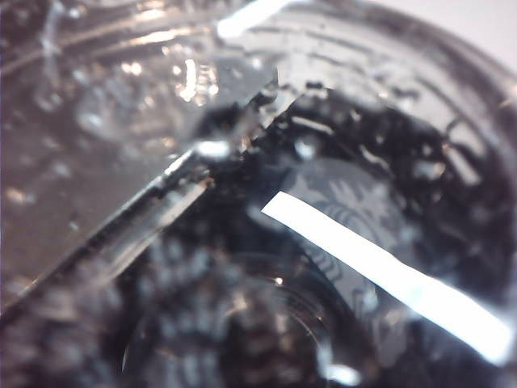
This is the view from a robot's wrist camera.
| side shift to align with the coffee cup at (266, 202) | Right 0.9cm. |
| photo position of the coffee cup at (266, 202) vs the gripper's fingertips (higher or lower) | Higher. |
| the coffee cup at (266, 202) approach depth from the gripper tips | 8.5cm. |
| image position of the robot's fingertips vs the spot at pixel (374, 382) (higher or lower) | Higher. |
